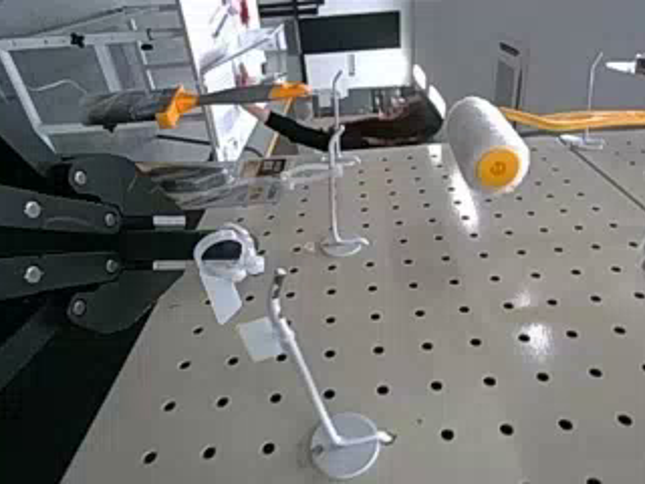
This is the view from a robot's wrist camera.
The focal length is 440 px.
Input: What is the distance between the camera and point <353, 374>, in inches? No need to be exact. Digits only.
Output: 10
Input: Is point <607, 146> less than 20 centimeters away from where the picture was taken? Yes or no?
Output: No
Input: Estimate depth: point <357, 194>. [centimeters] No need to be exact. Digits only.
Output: 43
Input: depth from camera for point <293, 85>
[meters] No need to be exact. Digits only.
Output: 0.46
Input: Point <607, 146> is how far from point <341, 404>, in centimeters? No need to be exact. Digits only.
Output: 44
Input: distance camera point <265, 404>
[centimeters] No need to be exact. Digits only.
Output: 24
